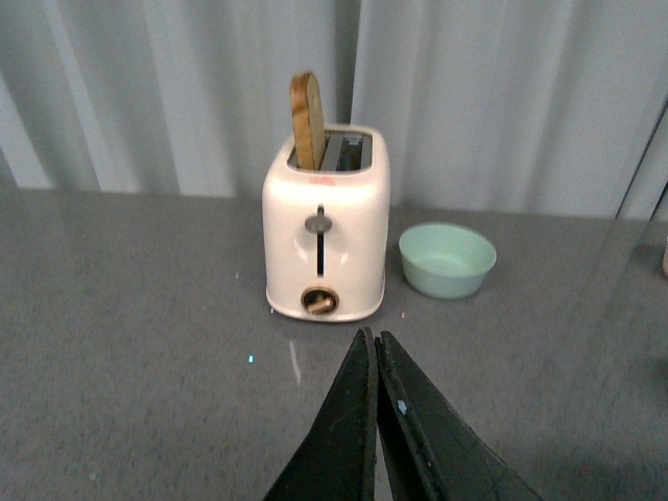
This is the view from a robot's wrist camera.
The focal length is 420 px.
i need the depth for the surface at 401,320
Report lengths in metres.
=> 0.476 metres
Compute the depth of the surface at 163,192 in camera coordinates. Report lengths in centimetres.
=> 78.3 centimetres
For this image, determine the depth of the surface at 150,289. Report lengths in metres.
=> 0.520 metres
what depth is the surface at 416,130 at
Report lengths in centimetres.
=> 67.1 centimetres
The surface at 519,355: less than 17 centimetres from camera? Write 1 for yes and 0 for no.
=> 0
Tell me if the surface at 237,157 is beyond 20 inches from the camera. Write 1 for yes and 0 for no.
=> 1
